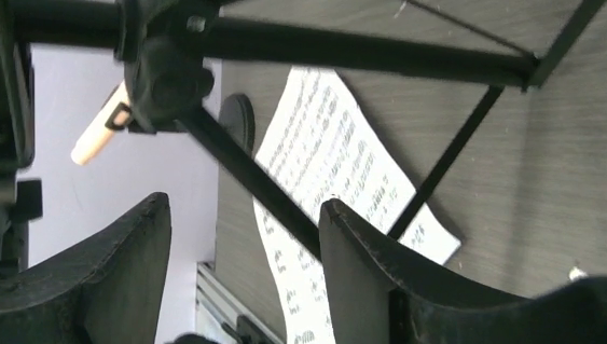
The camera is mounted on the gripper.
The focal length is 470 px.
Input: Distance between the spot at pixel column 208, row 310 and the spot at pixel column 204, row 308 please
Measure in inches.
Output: 1.0
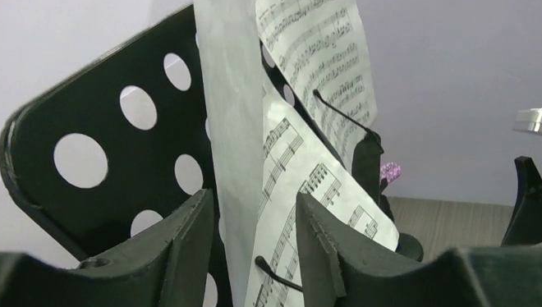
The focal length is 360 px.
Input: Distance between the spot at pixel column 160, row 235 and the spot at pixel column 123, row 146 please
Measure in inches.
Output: 3.2
